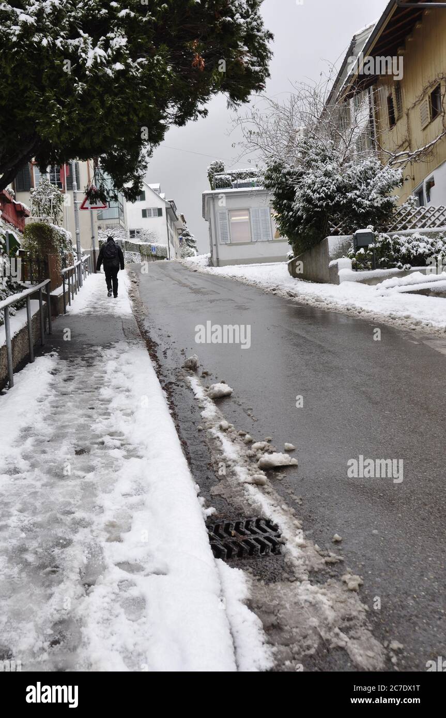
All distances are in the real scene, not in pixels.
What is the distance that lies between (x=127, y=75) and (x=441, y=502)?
6209 mm

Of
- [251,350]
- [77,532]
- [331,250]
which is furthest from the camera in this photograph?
[331,250]

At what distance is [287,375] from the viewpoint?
6.30m

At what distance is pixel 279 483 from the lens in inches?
144

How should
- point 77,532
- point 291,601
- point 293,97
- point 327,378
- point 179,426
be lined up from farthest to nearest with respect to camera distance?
point 293,97 → point 327,378 → point 179,426 → point 77,532 → point 291,601

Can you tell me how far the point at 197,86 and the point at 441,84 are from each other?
35.9 ft

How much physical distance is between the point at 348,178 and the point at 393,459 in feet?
39.6

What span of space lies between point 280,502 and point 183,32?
7.27 m

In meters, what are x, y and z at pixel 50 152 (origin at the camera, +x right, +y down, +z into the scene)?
(-2.85, -3.43, 8.73)

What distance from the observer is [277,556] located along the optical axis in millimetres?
2818

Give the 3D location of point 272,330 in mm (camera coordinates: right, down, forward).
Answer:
(838, -481, 8984)

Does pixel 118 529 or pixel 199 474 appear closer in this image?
pixel 118 529

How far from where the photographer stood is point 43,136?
21.1 feet

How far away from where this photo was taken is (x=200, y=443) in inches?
178

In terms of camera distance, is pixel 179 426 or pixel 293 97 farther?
pixel 293 97

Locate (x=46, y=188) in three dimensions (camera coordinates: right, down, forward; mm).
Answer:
(-8347, -8042, 24844)

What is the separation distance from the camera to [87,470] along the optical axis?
147 inches

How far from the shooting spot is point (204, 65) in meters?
7.75

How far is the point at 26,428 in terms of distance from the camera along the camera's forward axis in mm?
4559

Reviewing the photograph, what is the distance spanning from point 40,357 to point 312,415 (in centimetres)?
403

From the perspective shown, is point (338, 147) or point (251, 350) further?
point (338, 147)

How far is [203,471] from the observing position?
3.95 meters
